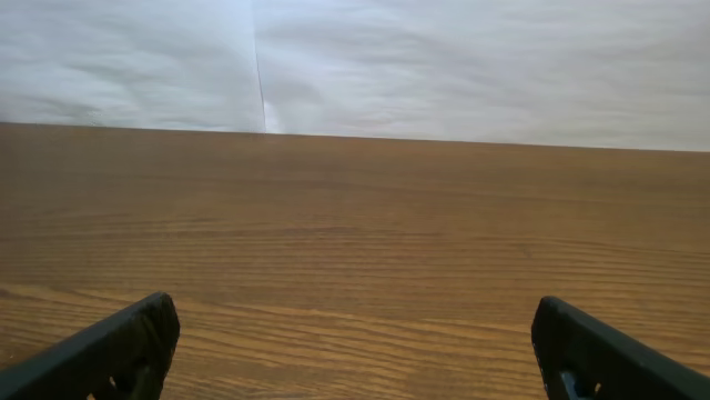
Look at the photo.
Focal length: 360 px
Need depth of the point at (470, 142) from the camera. 62.2 cm
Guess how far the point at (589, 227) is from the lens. 42.0 cm
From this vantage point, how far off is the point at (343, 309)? 31.5 cm
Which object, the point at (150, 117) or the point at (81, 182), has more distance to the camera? the point at (150, 117)
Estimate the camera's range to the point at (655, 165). 55.4 cm
